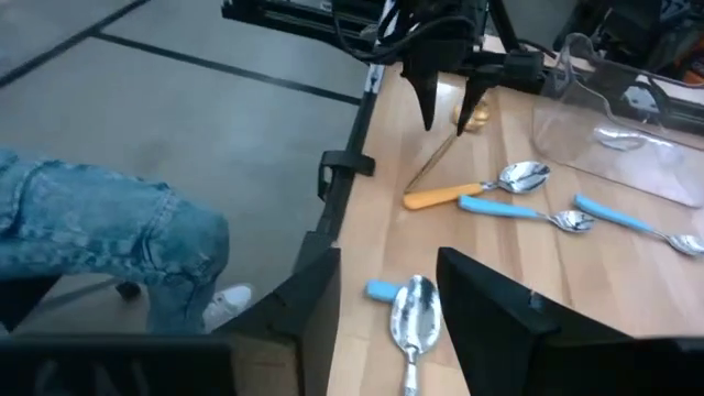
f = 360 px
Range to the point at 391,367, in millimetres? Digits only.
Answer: 273
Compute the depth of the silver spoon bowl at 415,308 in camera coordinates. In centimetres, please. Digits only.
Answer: 28.8
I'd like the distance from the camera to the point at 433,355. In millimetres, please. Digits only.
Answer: 285
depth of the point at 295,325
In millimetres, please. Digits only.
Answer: 61
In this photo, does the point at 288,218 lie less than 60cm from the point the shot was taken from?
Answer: No
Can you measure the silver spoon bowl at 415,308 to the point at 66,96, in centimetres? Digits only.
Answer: 195.2
